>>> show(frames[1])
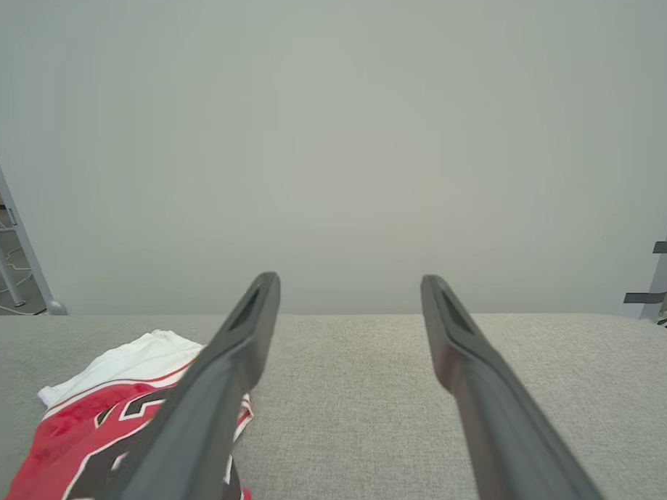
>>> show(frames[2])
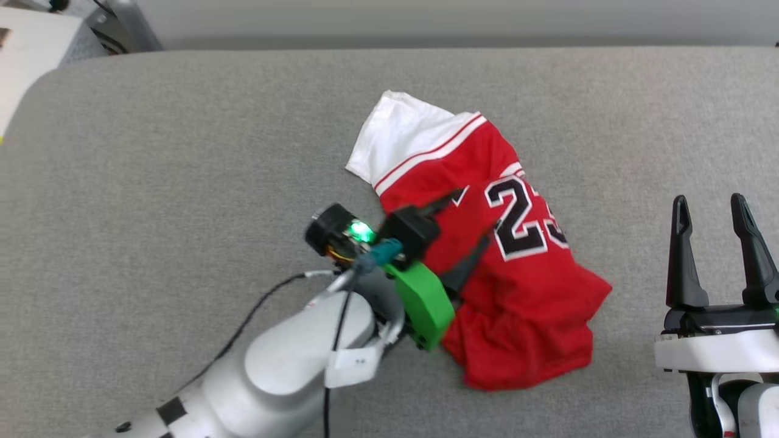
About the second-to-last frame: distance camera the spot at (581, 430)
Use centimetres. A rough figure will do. ~26 cm
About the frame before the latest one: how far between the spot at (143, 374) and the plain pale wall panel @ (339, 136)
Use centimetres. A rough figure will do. ~41 cm
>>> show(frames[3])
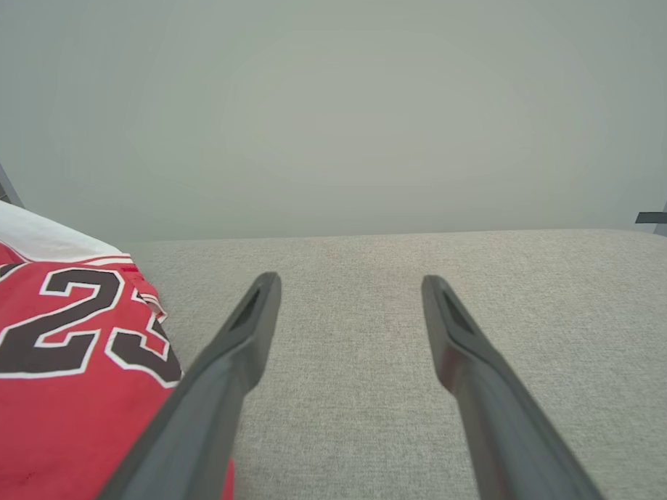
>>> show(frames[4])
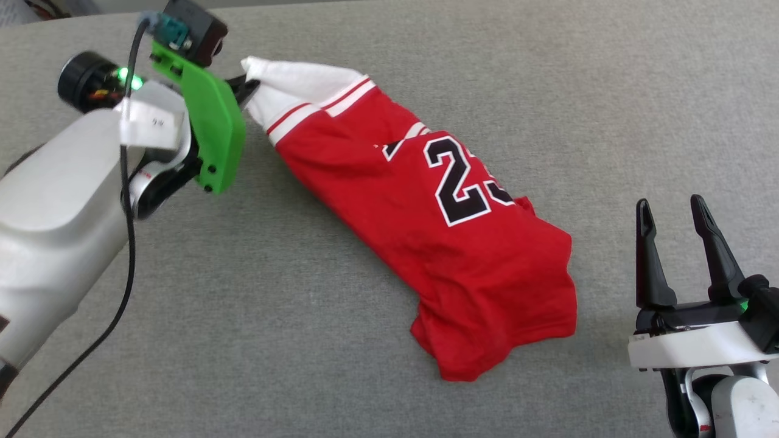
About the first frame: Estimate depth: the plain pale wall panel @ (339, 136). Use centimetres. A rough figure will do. ~55 cm
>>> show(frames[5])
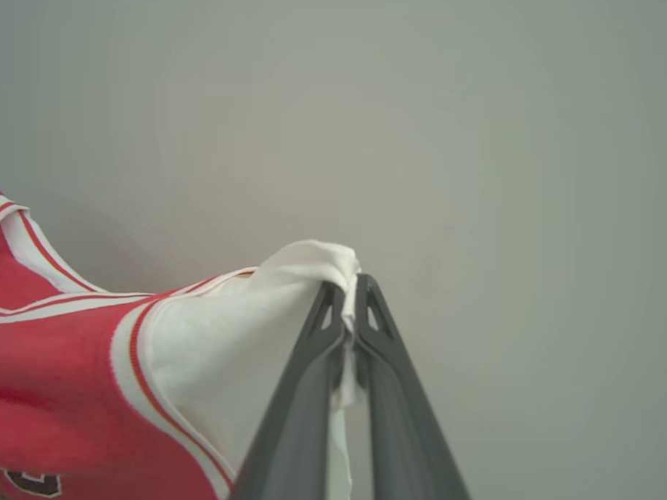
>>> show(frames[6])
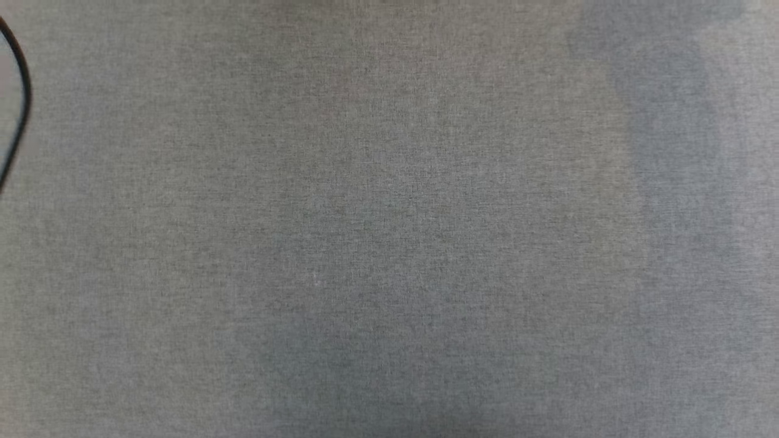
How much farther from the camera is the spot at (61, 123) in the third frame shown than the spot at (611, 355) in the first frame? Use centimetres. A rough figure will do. 26 cm
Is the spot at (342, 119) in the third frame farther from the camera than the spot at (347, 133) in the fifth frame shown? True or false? True
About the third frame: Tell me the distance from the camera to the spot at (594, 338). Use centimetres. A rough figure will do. ~24 cm
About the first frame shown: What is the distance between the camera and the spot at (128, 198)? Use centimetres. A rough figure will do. ~65 cm
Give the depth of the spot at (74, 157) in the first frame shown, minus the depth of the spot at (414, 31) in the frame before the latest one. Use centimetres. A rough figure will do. 38 cm
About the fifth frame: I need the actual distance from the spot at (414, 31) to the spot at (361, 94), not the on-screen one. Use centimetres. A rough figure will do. ~6 cm
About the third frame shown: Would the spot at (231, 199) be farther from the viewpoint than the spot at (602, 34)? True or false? True
